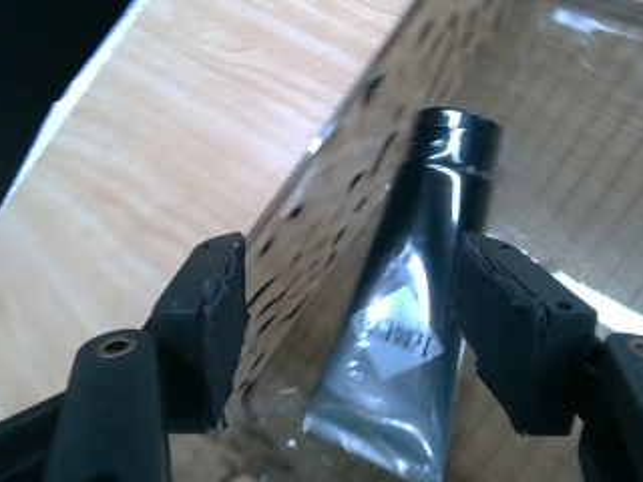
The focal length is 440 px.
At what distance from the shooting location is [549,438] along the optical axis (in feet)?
0.55

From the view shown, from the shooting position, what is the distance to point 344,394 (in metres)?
0.17

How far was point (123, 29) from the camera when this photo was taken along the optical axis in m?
0.31

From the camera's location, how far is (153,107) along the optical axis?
0.28 metres

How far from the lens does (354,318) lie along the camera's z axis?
0.18 metres

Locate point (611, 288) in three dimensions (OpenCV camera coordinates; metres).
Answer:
(0.114, 0.019, 0.172)

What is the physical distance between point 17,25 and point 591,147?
1.07 m

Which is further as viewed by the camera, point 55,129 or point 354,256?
point 55,129

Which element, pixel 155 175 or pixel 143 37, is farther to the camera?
pixel 143 37

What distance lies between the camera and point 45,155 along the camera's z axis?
0.31m

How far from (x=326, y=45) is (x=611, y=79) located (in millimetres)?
141

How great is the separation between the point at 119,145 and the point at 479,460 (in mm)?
272

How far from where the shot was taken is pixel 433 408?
0.531 ft

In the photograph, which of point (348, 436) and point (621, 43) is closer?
point (348, 436)

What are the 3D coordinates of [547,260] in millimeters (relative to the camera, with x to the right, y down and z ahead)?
(94, 8, 182)

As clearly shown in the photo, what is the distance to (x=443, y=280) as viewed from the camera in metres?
0.17

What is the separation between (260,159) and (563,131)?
150mm
